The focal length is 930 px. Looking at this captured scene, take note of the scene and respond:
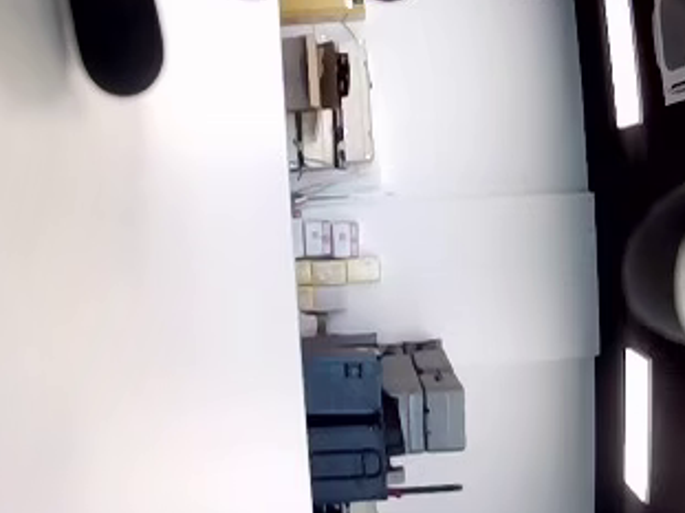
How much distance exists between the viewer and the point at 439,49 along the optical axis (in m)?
4.260

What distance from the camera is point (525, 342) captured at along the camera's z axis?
4.521m

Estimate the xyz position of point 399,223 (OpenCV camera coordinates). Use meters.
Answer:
(0.287, -0.166, 4.629)

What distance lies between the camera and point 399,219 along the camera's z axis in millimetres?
4627

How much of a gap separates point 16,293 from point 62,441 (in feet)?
0.085

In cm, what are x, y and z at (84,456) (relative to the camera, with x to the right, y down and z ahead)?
(-3.9, 3.0, 13.3)

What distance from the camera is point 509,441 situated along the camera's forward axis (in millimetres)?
4582

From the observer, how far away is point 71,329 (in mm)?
132

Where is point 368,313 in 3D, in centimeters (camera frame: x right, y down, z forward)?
(13.4, 29.1, 468.7)

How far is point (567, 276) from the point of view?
4432 mm

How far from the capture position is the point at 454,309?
15.052 ft

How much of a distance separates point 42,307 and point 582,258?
4.450 meters

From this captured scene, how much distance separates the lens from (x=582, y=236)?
4383 millimetres

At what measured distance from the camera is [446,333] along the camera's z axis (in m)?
4.597

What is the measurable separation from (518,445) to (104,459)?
4.627 m
